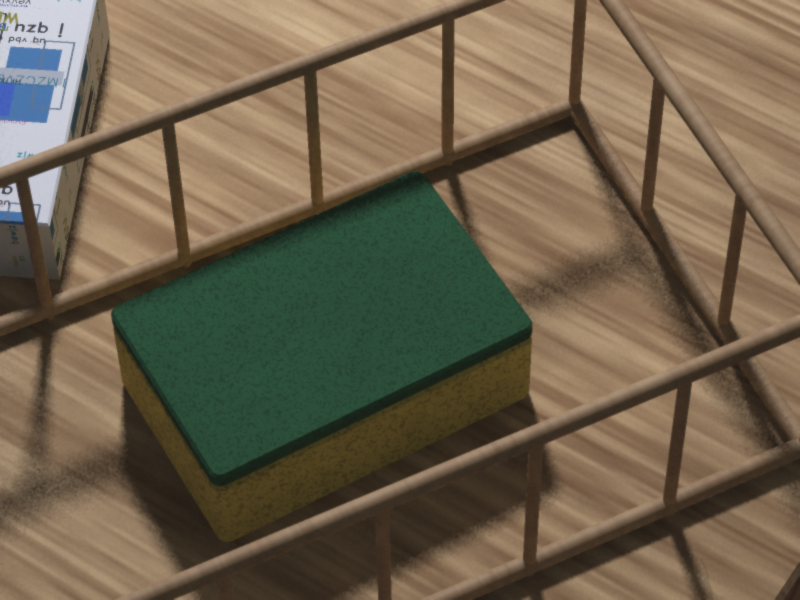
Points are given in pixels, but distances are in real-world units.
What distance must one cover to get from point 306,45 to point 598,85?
10.2 centimetres

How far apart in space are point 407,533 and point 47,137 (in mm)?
178

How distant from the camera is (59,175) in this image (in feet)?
2.857

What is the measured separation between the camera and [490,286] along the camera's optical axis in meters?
0.832

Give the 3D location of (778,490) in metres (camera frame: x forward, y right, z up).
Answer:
(0.834, 0.117, -0.059)

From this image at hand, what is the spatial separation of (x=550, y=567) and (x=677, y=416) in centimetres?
6.8

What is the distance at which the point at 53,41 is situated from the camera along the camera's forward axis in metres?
0.903

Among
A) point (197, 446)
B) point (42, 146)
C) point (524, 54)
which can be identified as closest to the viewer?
point (197, 446)

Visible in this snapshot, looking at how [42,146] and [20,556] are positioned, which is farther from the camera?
[42,146]

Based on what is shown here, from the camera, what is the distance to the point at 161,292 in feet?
2.729

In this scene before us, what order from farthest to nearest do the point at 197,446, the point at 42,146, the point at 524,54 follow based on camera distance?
1. the point at 524,54
2. the point at 42,146
3. the point at 197,446

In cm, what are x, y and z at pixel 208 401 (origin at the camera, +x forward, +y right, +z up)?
(80.8, -5.7, -3.0)

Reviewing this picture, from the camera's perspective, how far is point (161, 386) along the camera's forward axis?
0.812 meters

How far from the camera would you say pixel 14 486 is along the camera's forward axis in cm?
83.8

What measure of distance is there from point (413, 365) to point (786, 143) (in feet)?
0.577

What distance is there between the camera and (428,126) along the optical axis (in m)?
0.919

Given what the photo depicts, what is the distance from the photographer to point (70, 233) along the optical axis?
89.5cm

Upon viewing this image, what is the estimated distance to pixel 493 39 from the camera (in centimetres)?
94.2

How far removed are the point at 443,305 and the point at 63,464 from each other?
0.422 ft

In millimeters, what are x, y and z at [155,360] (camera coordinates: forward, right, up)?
(817, -74, -18)

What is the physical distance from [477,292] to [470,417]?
41 mm
